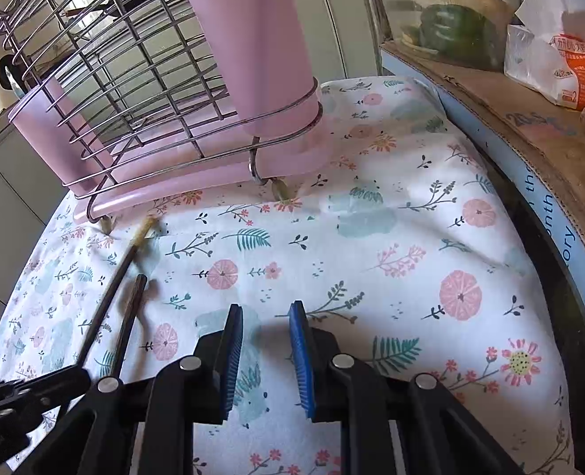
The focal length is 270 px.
(1) From the viewpoint of this shot, is point column 344, row 322 under 90mm away?
Solution: nope
(2) What's the depth of point column 447, row 349 in this frame? In millimetres, please.
Solution: around 99mm
(3) Is point column 214, row 386 farther from the camera than point column 97, row 348, or is it the other way around?
Solution: point column 97, row 348
(4) Find which of point column 247, row 188 and point column 252, row 121 lies farther from the camera.
Solution: point column 247, row 188
(5) What's the distance from my viewpoint to point column 296, row 208? In millimetres, please.
Solution: around 185mm
(6) What's the spatial distance between point column 97, row 348 and point column 296, row 208? In millimetres, please.
Solution: around 173mm
